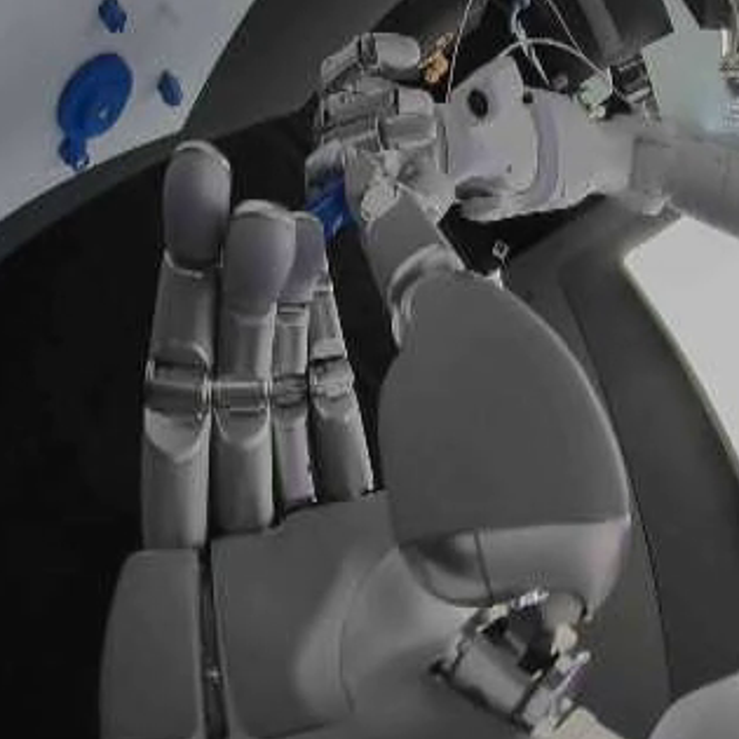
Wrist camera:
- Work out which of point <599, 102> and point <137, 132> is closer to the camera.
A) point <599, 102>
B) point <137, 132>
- B
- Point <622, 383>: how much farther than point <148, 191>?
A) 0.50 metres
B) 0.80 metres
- B
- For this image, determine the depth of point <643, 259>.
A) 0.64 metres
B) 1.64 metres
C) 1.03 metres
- B
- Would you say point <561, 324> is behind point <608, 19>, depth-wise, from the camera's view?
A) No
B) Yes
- B
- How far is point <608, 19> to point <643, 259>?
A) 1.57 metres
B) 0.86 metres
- A
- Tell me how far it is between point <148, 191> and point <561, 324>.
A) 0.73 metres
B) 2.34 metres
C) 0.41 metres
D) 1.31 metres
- B
